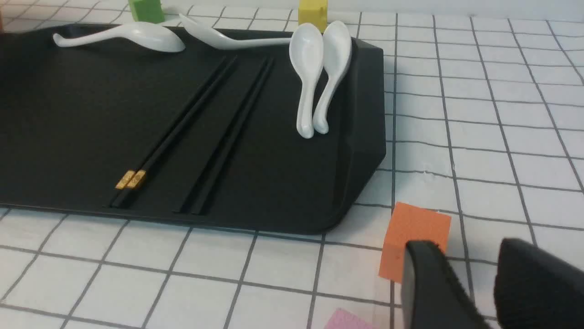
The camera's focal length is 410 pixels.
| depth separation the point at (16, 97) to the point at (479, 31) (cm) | 9.4 |
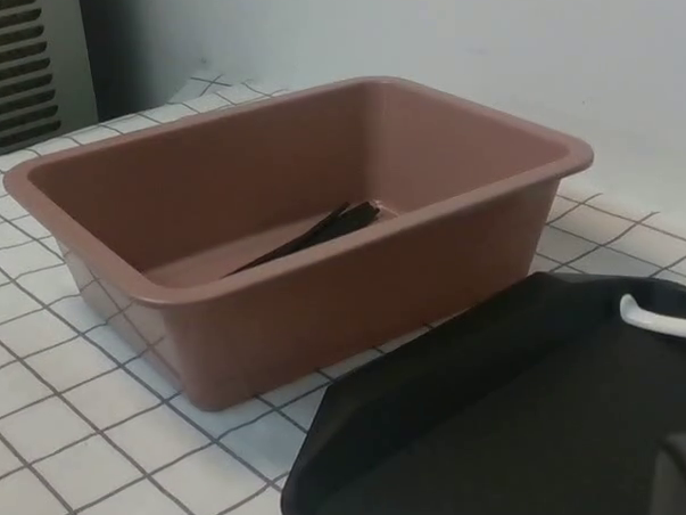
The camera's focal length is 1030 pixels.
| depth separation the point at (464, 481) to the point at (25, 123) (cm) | 59.6 |
